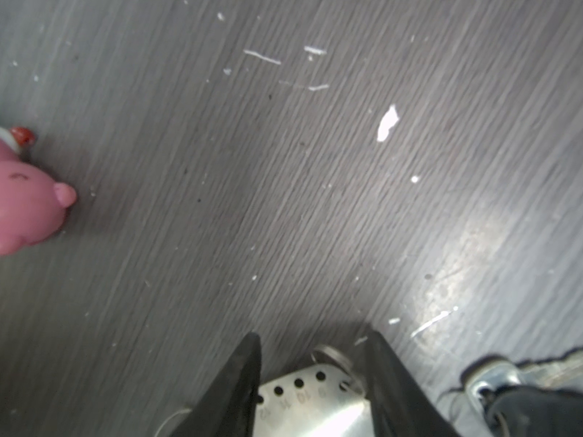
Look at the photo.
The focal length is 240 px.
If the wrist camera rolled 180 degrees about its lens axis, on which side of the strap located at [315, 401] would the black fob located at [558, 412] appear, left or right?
left
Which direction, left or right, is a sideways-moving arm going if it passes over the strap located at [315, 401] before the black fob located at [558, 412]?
right
